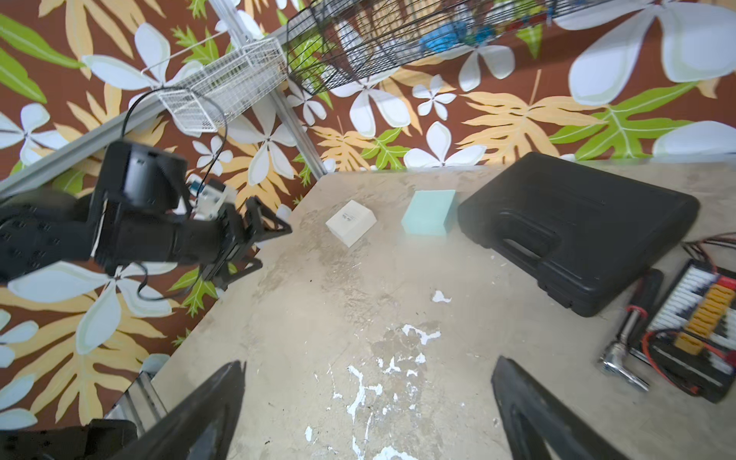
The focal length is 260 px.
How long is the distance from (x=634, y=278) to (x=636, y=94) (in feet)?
0.991

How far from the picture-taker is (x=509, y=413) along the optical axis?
0.282 ft

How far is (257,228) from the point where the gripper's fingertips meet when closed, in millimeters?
299

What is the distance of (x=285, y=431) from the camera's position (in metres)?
0.393

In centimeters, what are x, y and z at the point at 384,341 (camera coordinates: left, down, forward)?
(-3.1, 17.0, 42.1)

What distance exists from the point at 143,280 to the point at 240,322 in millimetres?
254

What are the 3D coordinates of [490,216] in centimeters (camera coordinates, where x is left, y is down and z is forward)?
(-20.1, -1.8, 41.7)

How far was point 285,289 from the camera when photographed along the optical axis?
2.008 ft

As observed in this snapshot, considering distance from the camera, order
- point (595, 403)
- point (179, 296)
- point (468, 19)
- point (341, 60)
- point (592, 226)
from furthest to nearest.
point (179, 296) → point (341, 60) → point (468, 19) → point (592, 226) → point (595, 403)

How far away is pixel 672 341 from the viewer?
0.894ft

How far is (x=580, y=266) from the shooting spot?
0.311 m

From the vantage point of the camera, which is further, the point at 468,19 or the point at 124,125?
the point at 124,125

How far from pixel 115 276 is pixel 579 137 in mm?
1007

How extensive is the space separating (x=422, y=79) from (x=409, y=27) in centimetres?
10.6

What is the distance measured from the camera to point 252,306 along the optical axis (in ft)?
2.032

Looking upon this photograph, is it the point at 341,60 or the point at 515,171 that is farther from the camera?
the point at 341,60

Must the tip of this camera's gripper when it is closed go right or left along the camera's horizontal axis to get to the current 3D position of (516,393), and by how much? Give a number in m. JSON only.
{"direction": "right", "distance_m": 0.047}

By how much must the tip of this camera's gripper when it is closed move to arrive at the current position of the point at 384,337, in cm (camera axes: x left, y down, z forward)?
(-3.0, 11.6, 33.0)

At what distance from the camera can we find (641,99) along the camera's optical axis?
16.61 inches

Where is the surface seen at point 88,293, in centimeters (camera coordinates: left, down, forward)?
(58.0, 12.6, 53.9)

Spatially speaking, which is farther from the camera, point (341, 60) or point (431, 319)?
point (341, 60)

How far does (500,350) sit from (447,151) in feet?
1.539

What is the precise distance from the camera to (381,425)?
345mm

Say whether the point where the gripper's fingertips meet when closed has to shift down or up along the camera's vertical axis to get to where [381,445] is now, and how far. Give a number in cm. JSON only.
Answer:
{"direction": "down", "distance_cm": 20.8}

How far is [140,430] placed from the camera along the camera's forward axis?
51.0 centimetres

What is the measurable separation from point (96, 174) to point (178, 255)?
16.25 inches

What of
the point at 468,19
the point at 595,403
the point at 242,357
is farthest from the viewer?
the point at 242,357
